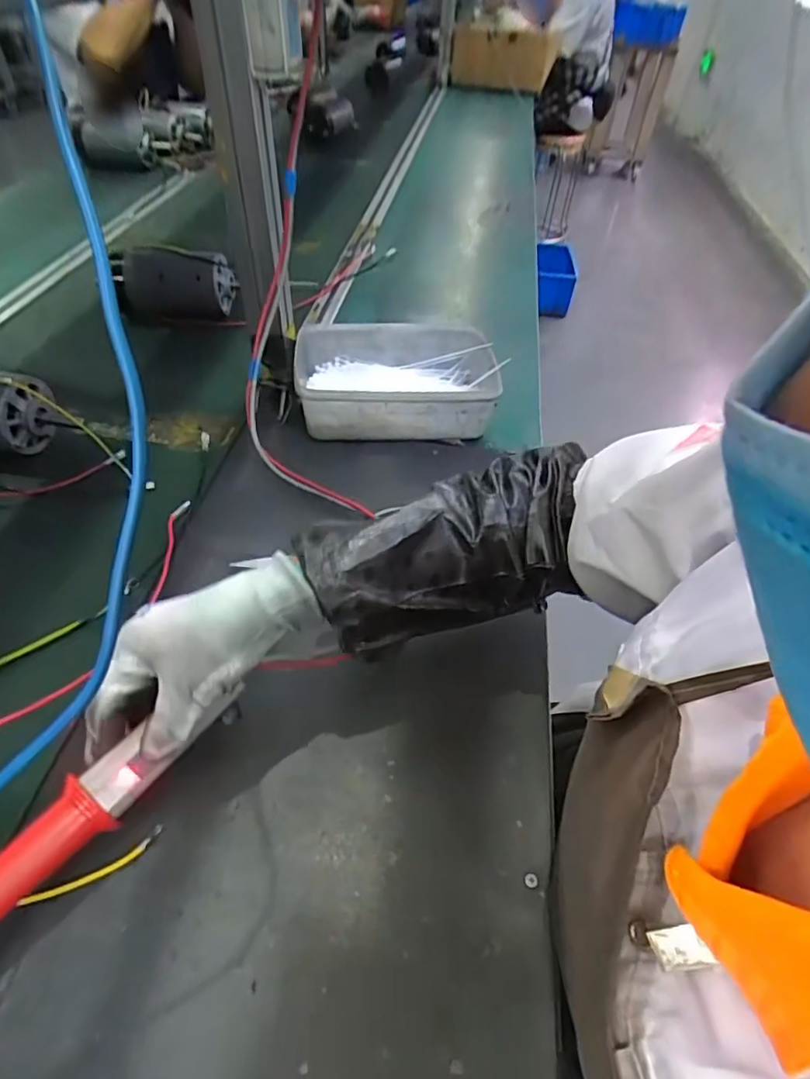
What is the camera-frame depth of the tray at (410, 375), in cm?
65.6
